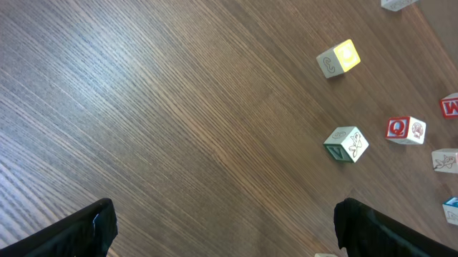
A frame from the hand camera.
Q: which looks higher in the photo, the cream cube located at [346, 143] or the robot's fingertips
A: the cream cube located at [346, 143]
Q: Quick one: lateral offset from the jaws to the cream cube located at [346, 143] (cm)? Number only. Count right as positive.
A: 13.0
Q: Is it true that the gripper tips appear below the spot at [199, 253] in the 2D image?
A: no
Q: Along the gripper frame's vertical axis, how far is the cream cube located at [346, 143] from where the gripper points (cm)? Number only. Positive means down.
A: 5.5
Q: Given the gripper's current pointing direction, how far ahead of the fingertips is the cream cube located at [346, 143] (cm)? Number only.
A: 15.3
